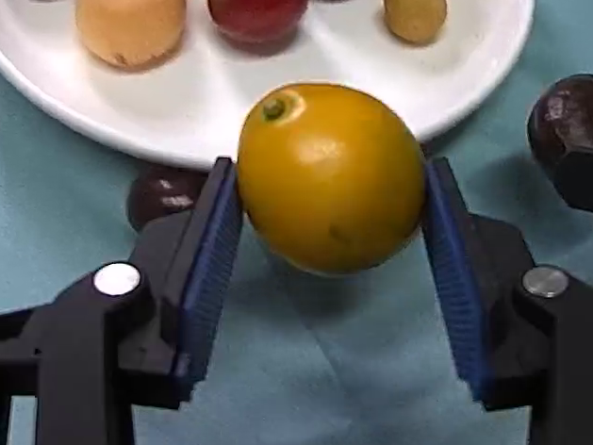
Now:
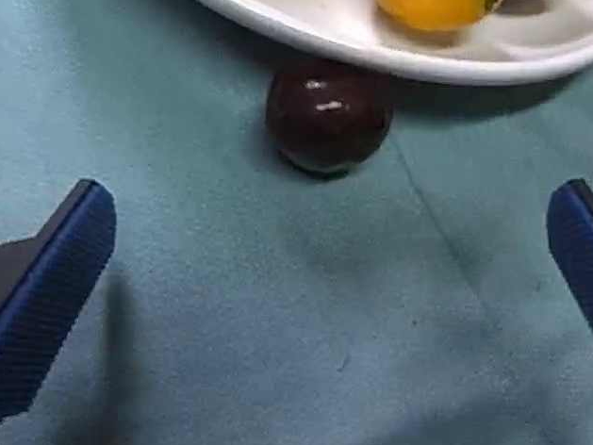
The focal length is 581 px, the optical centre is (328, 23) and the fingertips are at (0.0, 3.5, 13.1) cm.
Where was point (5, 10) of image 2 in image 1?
out of view
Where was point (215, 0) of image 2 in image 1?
[87, 129]
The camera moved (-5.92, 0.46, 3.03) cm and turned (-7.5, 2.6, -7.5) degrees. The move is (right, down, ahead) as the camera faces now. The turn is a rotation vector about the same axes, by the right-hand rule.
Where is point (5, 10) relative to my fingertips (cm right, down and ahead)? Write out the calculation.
Match in image 1: out of view, so can't triangulate
Depth by eye ≈ 14.4 cm
Right of the camera ≈ -9.0 cm
Down from the camera ≈ -0.4 cm
Offset = (right, down, depth) − fingertips = (-9.0, -0.4, 14.4) − (0.0, 3.5, 13.1) = (-9.0, -3.9, 1.3) cm
Between the fingers? no
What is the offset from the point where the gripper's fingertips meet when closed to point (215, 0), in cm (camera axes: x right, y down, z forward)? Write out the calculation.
Match in image 1: (87, 129)
Lens distortion: too large to triangulate
Depth by eye ≈ 12.8 cm
Right of the camera = (x − centre x) × depth ÷ focal length = (215 − 328) × 12.8 ÷ 581 = -2.5 cm
Down from the camera = (y − centre y) × depth ÷ focal length = (0 − 23) × 12.8 ÷ 581 = -0.5 cm
Offset = (right, down, depth) − fingertips = (-2.5, -0.5, 12.8) − (0.0, 3.5, 13.1) = (-2.5, -4.0, -0.3) cm
Between the fingers? no
